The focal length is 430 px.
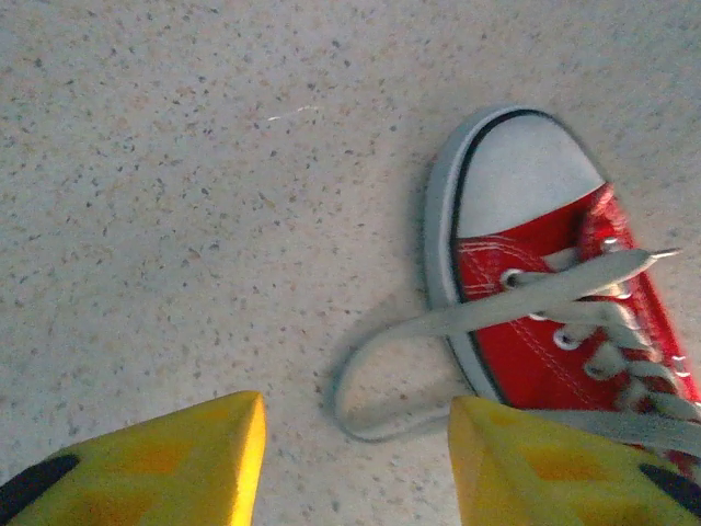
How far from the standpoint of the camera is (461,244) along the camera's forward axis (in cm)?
17.0

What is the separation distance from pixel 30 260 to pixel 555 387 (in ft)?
0.75

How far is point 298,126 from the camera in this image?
20.5 cm

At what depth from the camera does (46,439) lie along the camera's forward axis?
0.17m

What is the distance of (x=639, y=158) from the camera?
0.23 metres

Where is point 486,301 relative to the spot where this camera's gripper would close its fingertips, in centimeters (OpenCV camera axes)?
(5.1, -1.9, 7.2)

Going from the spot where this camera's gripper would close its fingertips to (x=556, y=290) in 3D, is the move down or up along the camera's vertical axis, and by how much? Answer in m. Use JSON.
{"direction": "up", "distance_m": 0.023}

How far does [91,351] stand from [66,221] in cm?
5.8

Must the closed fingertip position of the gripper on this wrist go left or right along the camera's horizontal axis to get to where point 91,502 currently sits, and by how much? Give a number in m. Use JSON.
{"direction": "left", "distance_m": 0.038}

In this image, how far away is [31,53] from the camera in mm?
194

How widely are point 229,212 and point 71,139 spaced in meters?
0.08

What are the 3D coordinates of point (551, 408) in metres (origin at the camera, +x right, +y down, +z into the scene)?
(0.081, 0.058, 0.169)

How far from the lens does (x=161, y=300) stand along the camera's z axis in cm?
18.6

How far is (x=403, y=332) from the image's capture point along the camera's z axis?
0.20 meters

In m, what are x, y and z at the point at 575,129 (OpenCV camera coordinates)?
(0.119, -0.070, 0.224)

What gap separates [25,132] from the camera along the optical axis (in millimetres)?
189

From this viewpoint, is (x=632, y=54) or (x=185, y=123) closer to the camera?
(x=185, y=123)

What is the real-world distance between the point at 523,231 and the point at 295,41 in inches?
5.66

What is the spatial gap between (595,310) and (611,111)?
129mm

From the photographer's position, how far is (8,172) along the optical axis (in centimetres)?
18.5

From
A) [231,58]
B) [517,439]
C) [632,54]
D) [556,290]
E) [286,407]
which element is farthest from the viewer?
[632,54]

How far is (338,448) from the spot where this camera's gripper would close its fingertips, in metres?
0.10

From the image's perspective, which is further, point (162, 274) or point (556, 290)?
point (162, 274)

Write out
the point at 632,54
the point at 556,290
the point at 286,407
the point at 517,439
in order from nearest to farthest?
1. the point at 517,439
2. the point at 556,290
3. the point at 286,407
4. the point at 632,54

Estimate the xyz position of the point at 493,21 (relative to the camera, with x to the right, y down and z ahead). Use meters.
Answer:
(0.077, -0.130, 0.227)

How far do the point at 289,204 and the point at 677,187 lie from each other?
0.21 m

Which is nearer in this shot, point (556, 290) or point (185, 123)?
point (556, 290)
